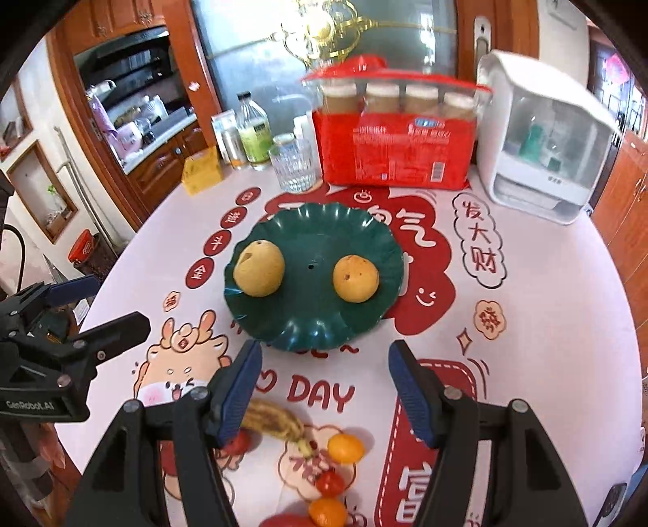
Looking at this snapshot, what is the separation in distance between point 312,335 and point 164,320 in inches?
9.63

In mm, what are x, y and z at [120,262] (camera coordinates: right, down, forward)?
(-484, -39, 438)

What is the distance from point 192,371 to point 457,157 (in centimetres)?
53.1

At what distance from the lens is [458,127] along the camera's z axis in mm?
304

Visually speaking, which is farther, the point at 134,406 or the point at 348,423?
the point at 348,423

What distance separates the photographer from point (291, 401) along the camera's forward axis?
0.244 metres

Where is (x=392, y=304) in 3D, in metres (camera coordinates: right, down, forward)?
(0.075, 0.028, 0.268)

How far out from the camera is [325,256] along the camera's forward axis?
0.344 meters

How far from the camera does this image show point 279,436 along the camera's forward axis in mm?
202

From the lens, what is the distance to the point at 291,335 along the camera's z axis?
27.4cm

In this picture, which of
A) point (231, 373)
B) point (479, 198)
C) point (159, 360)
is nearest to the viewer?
point (231, 373)

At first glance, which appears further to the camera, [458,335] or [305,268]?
[305,268]

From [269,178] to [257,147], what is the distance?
8.2 centimetres

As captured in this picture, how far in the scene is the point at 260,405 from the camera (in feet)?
0.708

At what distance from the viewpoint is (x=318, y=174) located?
47.7 cm

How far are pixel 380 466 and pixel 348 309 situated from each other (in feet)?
0.603

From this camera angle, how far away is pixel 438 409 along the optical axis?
69mm

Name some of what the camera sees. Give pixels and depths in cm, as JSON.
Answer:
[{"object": "green plate", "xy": [303, 328], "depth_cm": 28.2}]
